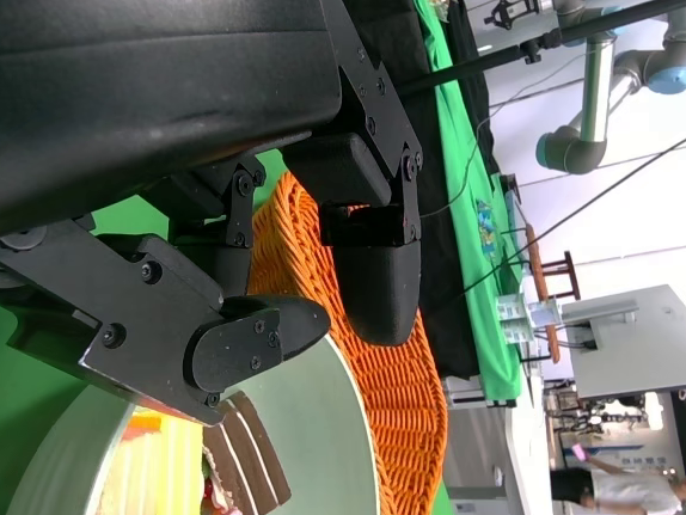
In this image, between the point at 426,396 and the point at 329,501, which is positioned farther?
the point at 426,396

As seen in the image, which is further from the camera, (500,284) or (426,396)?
(500,284)

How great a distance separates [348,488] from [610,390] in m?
1.121

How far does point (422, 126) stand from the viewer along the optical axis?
0.858 m

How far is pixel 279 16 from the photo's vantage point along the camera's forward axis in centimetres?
7.8

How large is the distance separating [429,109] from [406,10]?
0.173m

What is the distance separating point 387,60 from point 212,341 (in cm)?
83.5

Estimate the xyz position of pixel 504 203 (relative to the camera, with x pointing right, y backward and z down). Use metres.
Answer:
(0.525, -1.504, -0.174)

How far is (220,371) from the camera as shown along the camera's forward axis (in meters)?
0.099

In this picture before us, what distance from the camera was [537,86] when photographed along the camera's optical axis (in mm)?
1662

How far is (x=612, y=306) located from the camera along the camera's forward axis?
4.563 feet

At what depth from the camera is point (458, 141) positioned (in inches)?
35.39

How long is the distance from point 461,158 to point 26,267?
91.8cm

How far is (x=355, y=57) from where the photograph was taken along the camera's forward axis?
110 millimetres

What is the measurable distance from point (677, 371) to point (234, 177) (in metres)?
1.334

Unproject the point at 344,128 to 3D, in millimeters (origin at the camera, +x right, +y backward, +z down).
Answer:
(0, -114, -32)

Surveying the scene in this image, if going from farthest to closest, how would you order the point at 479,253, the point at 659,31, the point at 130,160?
the point at 659,31
the point at 479,253
the point at 130,160

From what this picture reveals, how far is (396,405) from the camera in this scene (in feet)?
1.526

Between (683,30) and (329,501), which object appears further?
(683,30)

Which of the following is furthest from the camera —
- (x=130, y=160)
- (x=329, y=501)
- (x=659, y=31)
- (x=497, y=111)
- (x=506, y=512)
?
(x=497, y=111)

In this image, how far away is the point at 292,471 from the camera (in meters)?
0.297

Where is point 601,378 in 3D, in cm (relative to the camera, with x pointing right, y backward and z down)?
(67.6, -120.7, 31.5)

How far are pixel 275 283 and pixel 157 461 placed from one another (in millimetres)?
136
